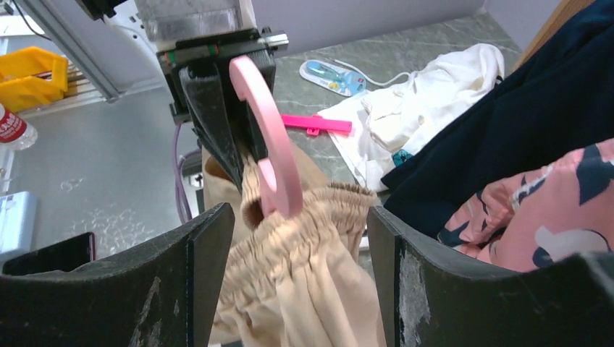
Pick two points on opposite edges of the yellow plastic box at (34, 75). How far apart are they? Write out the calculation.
Physical size ≈ 14.2 cm
Endpoints: (34, 47), (34, 106)
Size in the image = 106 − 47 = 59 px
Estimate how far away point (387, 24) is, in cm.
82.3
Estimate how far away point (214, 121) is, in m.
0.205
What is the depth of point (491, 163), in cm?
35.5
